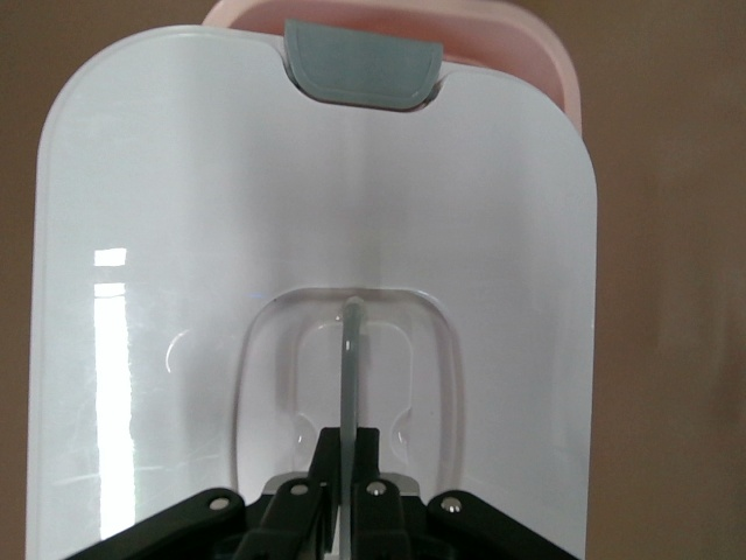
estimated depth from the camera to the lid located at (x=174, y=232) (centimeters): 17.2
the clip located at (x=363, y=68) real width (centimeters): 2.9
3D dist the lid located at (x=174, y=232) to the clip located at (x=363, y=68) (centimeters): 9.9
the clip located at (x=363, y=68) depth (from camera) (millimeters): 180
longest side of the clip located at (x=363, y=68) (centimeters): 6.1
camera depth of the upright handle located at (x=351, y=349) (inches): 6.9
